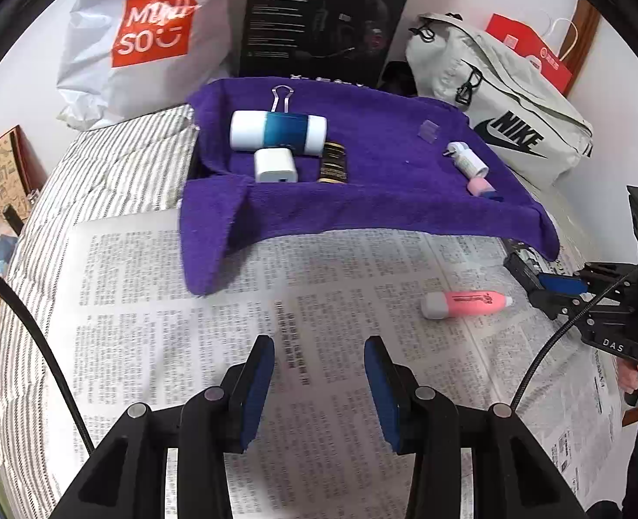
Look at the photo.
Input: Please tell me the depth of the pink tube at (465, 304) as seen from the camera. Reply in plain English.
Output: It's roughly 15.5 cm from the lens.
Input: What is the distance between the pink tube at (465, 304) and the spot at pixel (430, 62), measured point to point? Reply in plain English.
Output: Somewhere around 38.2 cm.
Input: Please determine how far apart the small white bottle at (467, 158) and the spot at pixel (351, 325) are. Reply in plain English.
Output: I'd say 23.7 cm.
Input: Say the depth of the small white bottle at (467, 158). Reply in plain English.
Output: That's 25.1 cm.
Input: If I'm looking through this camera, how far away is the spot at pixel (183, 278)? Reply in plain English.
Output: Looks like 14.0 cm.
Input: Between the spot at pixel (183, 278) and the spot at pixel (105, 339), what's the distance? Reply in plain English.
Output: Just about 6.0 cm.
Input: What's the distance to the spot at pixel (414, 131) from the camera position? Reply in plain English.
Output: It's 30.4 cm away.
